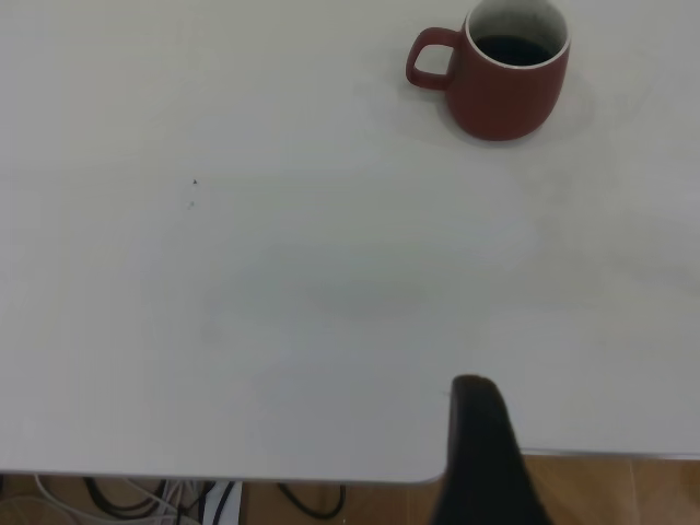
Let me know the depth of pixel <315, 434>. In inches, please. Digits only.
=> 18.3
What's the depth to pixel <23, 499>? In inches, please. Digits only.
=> 49.5
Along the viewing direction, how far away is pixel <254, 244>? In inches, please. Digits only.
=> 20.9
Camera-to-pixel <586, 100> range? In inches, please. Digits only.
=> 23.1
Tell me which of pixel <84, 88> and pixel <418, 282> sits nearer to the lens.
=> pixel <418, 282>
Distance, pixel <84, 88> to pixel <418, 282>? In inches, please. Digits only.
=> 13.7
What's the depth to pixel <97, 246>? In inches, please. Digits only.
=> 21.0
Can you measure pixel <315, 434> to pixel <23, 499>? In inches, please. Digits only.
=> 40.9
